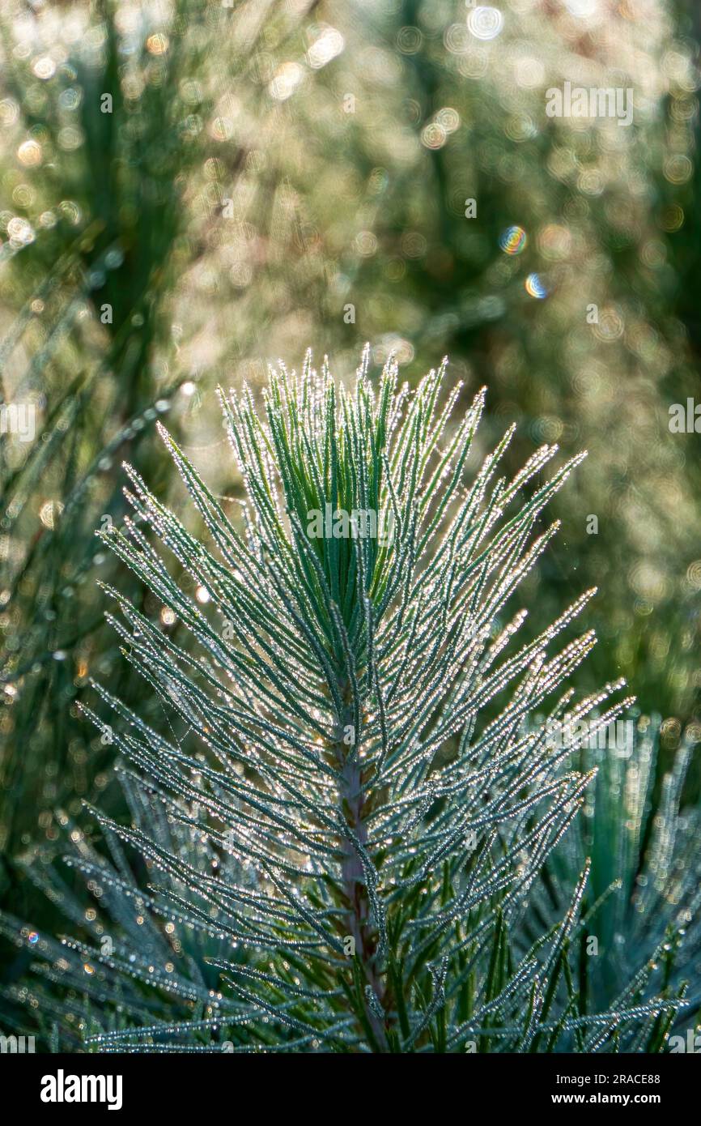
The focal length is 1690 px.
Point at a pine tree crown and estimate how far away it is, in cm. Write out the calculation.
Location: (361, 732)
Edges: (305, 360), (418, 1047)
Size in the image = √((418 − 305)² + (1047 − 360)²) = 696 px
Physical size ≈ 28.0 cm
Depth = focal length × physical size ÷ size in the image = 1690 × 28.0 ÷ 696 = 68.0 cm
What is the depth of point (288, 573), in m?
0.666
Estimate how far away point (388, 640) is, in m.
0.673
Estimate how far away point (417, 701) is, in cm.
67.1
